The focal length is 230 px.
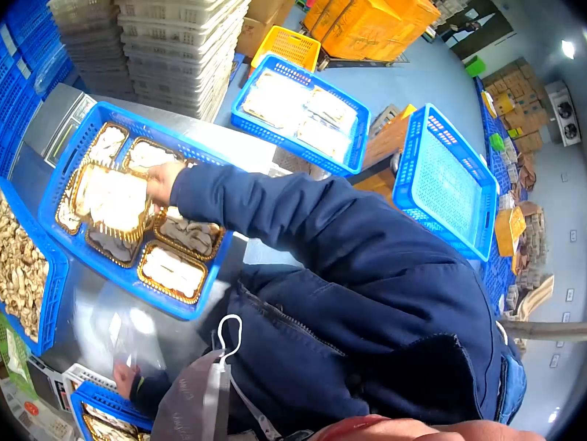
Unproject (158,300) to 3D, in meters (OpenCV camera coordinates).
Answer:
(-0.336, 0.203, 0.468)

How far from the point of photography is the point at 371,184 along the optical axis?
1019mm

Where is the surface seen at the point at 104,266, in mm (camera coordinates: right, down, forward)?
(-508, 132, 443)

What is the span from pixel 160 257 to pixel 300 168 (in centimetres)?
79.5

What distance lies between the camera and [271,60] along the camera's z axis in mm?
861

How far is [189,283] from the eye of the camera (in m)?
0.544

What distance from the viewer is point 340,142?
959mm

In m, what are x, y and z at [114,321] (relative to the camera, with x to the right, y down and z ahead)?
(-0.426, 0.248, 0.372)

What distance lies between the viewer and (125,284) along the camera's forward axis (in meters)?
0.454

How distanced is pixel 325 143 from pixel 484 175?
2.560ft

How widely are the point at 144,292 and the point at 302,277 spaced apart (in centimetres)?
45.6

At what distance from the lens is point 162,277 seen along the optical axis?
522 mm

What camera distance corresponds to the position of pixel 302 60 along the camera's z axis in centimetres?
160.0

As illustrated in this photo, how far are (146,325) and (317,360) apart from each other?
0.560 m

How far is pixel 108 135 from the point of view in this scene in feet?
1.592

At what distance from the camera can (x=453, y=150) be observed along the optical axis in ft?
2.475

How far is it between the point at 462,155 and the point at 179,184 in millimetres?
1046
